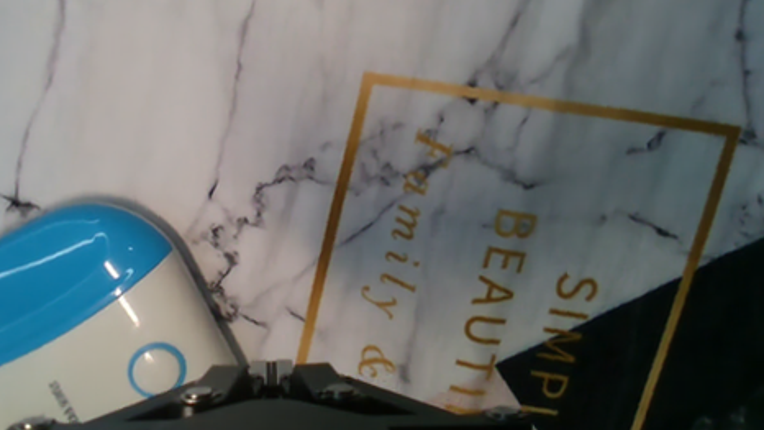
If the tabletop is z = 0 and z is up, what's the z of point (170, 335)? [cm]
2.9 cm
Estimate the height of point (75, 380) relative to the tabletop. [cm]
3.4 cm
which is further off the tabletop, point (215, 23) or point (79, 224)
point (79, 224)
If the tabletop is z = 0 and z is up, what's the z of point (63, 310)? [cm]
3.2 cm
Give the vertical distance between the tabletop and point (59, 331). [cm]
3.3 cm
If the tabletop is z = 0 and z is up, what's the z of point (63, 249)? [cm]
2.5 cm
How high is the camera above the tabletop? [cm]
35.1 cm
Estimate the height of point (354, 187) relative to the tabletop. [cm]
0.0 cm
